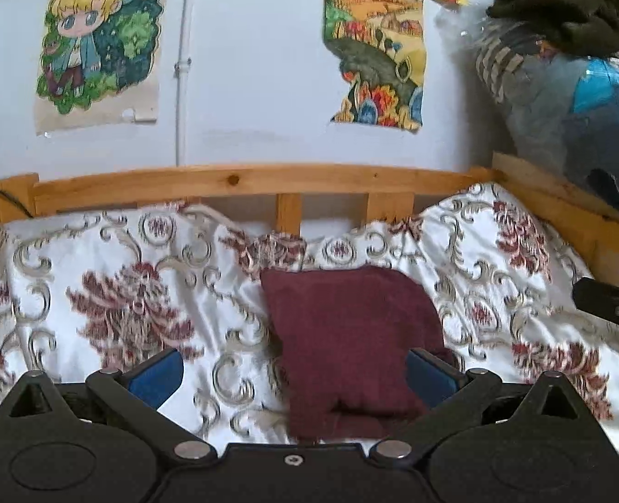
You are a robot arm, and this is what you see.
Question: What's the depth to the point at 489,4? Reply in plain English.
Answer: I'd say 0.670 meters.

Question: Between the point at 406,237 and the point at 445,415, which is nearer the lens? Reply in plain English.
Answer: The closer one is the point at 445,415.

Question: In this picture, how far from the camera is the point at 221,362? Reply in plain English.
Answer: Roughly 0.377 meters.

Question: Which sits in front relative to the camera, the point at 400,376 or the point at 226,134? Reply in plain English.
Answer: I'd say the point at 400,376.

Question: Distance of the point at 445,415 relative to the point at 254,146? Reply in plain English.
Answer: Just about 0.649 meters.

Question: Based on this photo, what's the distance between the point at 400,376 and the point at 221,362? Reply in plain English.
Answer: Approximately 0.203 meters.

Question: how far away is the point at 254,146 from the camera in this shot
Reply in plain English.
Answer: It's about 0.655 meters away.

